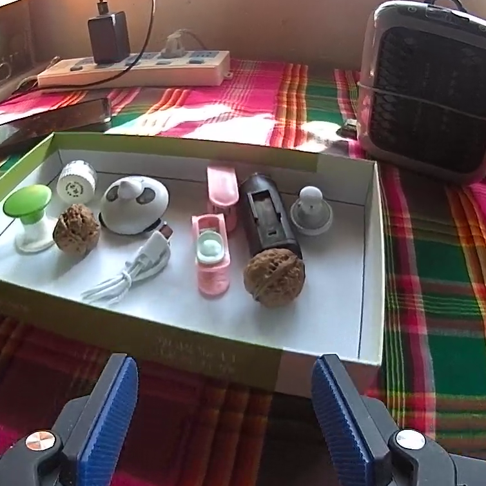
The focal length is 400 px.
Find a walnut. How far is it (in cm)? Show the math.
Pixel: (275, 274)
Edges: (254, 297), (296, 256)
Size in pixels = √((296 − 254)² + (297 − 256)²) = 59 px
Physical size ≈ 2.8 cm
Distance = focal length × physical size / size in pixels = 400 × 2.8 / 59 = 19.0 cm
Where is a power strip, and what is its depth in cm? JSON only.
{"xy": [196, 67], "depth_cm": 41.8}
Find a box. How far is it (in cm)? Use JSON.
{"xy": [38, 300], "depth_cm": 16.9}
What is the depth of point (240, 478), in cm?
14.1
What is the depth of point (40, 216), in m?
0.230
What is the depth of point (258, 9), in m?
0.487
